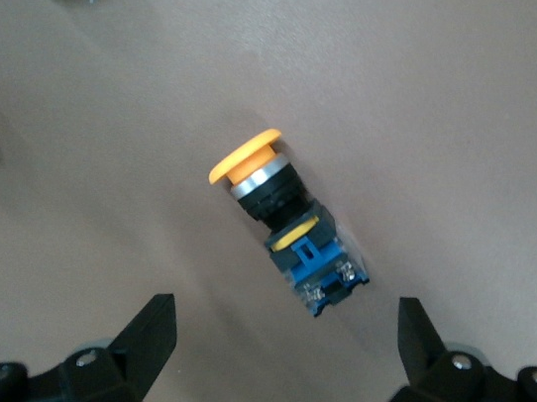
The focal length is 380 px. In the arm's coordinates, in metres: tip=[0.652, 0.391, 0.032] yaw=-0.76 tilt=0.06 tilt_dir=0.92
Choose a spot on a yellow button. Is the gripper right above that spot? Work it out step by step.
Yellow button: at (283, 229)
Going straight down, the gripper lands at: (294, 277)
Error right in the picture: about -0.002 m
Error up in the picture: about 0.033 m
Picture right, in the arm's axes = (cos(yaw), sin(yaw)) = (cos(-0.76), sin(-0.76)) = (0.725, -0.689)
Picture up, in the arm's axes = (-sin(yaw), cos(yaw)) = (0.689, 0.725)
Move = error right * picture right + error up * picture up = -0.002 * (0.725, -0.689) + 0.033 * (0.689, 0.725) = (0.021, 0.025) m
New position = tip + move = (0.652, 0.391) + (0.021, 0.025) = (0.673, 0.416) m
Length of the move = sqrt(0.021^2 + 0.025^2) = 0.033 m
Lined up (within 0.02 m)? 0.033 >= 0.02, so no
